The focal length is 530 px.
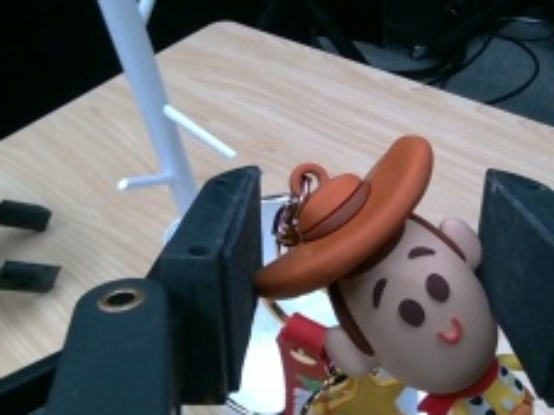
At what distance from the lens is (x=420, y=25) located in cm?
150.1

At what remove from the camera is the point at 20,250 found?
1.572ft

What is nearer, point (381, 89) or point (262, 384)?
point (262, 384)

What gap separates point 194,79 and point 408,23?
3.439 ft

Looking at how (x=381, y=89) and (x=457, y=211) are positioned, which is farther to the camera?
(x=381, y=89)

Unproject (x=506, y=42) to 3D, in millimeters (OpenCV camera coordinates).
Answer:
(786, -564, 1731)

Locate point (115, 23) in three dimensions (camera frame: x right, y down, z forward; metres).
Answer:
(-0.089, -0.103, 0.301)

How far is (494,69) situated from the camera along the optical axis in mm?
1641

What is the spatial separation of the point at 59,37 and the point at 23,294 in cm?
78.6

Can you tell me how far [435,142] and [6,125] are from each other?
0.892 meters

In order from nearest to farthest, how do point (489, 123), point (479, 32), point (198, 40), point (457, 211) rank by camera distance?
1. point (457, 211)
2. point (489, 123)
3. point (198, 40)
4. point (479, 32)

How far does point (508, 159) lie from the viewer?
456 millimetres

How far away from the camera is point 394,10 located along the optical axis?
1460 mm

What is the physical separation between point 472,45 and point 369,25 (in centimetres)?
36.6

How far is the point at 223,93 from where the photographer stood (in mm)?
604

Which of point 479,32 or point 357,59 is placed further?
point 479,32

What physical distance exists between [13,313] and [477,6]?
66.70 inches

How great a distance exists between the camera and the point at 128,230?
18.65 inches

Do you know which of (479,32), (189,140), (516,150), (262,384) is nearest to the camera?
(262,384)

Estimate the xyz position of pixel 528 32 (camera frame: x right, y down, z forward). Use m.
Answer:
(0.882, -0.612, 1.762)

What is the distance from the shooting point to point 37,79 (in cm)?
107.6

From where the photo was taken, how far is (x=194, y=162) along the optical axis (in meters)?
0.528

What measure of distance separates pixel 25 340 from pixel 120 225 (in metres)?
0.119
